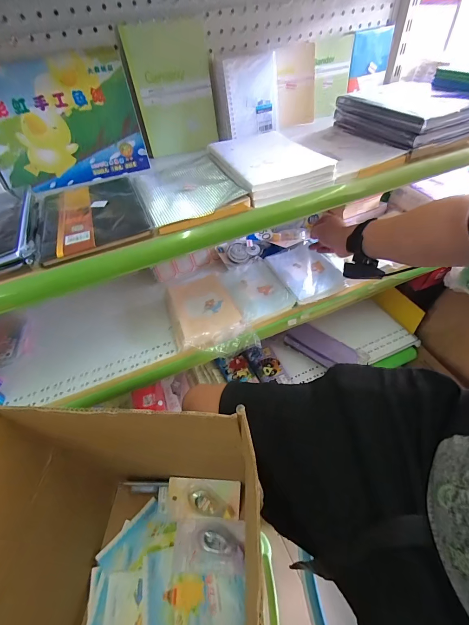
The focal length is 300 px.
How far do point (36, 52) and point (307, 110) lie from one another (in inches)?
21.30

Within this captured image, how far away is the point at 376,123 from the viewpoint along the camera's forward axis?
53.5 cm

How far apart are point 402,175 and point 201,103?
417mm

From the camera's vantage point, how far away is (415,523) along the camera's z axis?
0.294 metres

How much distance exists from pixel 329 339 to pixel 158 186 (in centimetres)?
68.6

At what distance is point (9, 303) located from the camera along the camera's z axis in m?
0.367

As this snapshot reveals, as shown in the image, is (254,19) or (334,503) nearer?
(334,503)

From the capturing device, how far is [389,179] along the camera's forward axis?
503 mm

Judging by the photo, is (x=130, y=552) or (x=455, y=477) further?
(x=130, y=552)

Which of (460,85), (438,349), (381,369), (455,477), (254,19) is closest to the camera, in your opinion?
(455,477)

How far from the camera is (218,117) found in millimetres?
644

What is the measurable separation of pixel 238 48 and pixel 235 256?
0.433 m

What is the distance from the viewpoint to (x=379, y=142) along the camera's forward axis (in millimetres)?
545

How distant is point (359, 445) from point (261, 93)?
2.180 feet

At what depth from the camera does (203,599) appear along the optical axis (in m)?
0.535

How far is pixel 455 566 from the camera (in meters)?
0.252

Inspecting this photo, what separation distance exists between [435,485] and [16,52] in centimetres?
81.0

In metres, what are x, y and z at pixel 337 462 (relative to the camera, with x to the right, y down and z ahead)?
(0.124, 0.180, 0.357)

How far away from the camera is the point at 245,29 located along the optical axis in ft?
1.938

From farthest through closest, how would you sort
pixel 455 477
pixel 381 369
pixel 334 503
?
pixel 381 369 > pixel 334 503 > pixel 455 477

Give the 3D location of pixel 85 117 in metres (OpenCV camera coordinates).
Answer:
(-0.268, -0.351, 0.535)

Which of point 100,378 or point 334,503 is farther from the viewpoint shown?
point 100,378

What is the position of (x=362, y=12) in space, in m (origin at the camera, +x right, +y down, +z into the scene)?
(0.272, -0.636, 0.633)
